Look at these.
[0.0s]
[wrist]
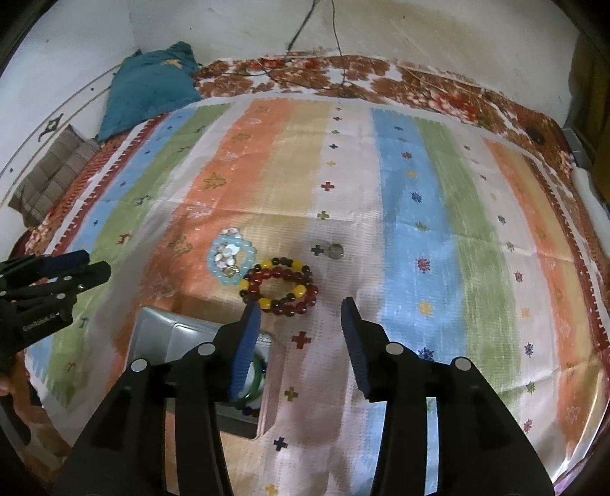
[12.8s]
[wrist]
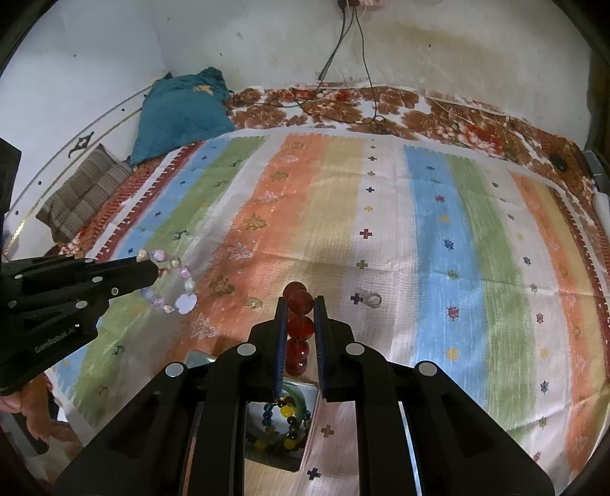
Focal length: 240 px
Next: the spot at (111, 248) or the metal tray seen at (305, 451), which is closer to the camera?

The metal tray seen at (305, 451).

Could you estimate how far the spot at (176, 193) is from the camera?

Around 0.511m.

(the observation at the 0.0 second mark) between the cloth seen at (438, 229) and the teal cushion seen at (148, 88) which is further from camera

The teal cushion.

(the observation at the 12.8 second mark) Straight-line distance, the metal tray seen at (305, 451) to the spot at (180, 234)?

Around 0.413m.

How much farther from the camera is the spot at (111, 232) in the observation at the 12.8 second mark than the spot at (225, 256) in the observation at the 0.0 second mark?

0.159m.

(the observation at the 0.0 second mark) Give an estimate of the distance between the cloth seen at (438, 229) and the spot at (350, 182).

Around 0.155m.

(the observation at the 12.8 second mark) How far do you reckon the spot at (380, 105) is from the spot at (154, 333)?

Around 0.869m.

